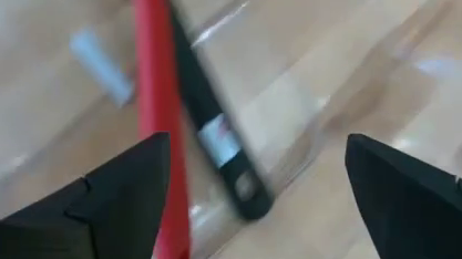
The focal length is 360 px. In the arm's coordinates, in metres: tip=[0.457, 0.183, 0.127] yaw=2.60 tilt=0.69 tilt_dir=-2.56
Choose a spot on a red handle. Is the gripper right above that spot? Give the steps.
Red handle: pixel (150, 59)
Spot straight below the gripper: (183, 163)
Error right in the image ~ -0.027 m
Error up in the image ~ 0.043 m
Image right, in the arm's axes = (cos(yaw), sin(yaw)) = (cos(2.60), sin(2.60)) = (-0.857, 0.516)
Image up, in the arm's axes = (-sin(yaw), cos(yaw)) = (-0.516, -0.857)
Move = error right * image right + error up * image up = -0.027 * (-0.857, 0.516) + 0.043 * (-0.516, -0.857) = (0.001, -0.051) m
New position = tip + move = (0.457, 0.183) + (0.001, -0.051) = (0.458, 0.132) m
Distance to move = sqrt(0.001**2 + (-0.051)**2) = 0.051 m
Lined up (within 0.02 m)? 0.051 >= 0.02, so no
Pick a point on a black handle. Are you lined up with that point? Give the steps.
Black handle: pixel (201, 122)
Spot straight below the gripper: (183, 163)
Error right in the image ~ 0.003 m
Error up in the image ~ 0.020 m
Image right, in the arm's axes = (cos(yaw), sin(yaw)) = (cos(2.60), sin(2.60)) = (-0.857, 0.516)
Image up, in the arm's axes = (-sin(yaw), cos(yaw)) = (-0.516, -0.857)
Move = error right * image right + error up * image up = 0.003 * (-0.857, 0.516) + 0.020 * (-0.516, -0.857) = (-0.013, -0.016) m
New position = tip + move = (0.457, 0.183) + (-0.013, -0.016) = (0.444, 0.167) m
Distance to move = sqrt((-0.013)**2 + (-0.016)**2) = 0.021 m
Lined up (within 0.02 m)? 0.021 >= 0.02, so no
